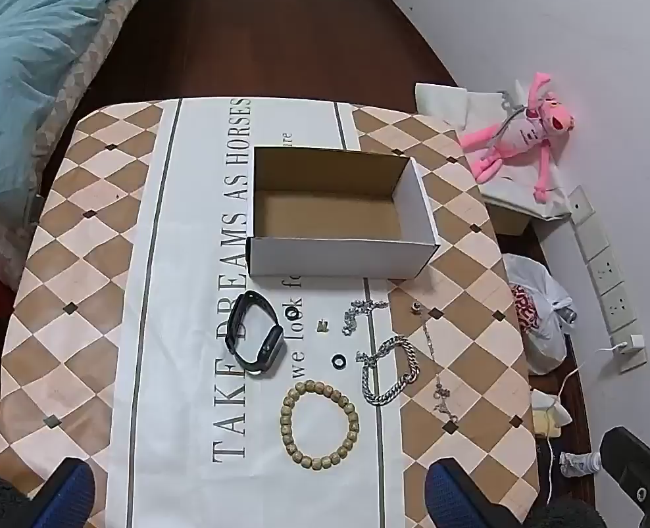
<question>Looking at this photo, what's the depth of the table at (97, 265) (m)? Return JSON.</question>
<answer>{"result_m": 0.382}</answer>
<question>Looking at this photo, what's the depth of the black smartwatch at (256, 335) (m)? Return JSON.</question>
<answer>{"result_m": 0.375}</answer>
<question>Looking at this photo, what's the depth of pixel (299, 496) (m)? Return JSON.</question>
<answer>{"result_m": 0.305}</answer>
<question>Looking at this photo, what's the depth of the open empty cardboard box at (340, 213) (m)? Return JSON.</question>
<answer>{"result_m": 0.466}</answer>
<question>Looking at this photo, what's the depth of pixel (204, 54) (m)? Return JSON.</question>
<answer>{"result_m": 1.384}</answer>
<question>Looking at this photo, what's the depth of pixel (456, 264) (m)? Return JSON.</question>
<answer>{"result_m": 0.464}</answer>
<question>Ranking pixel (81, 369) and pixel (209, 85) by distance from the camera, which comes out farther? Return JSON.</question>
<answer>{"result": "pixel (209, 85)"}</answer>
